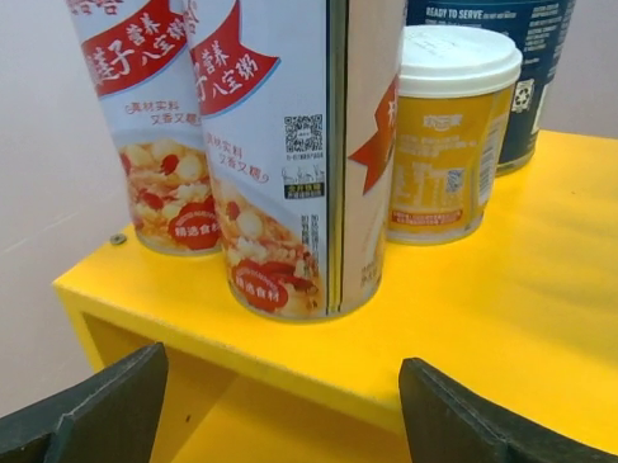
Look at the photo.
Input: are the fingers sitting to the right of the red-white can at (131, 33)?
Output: yes
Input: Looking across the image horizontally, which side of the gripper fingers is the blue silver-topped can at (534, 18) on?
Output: right
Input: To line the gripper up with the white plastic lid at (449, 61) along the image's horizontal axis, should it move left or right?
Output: right
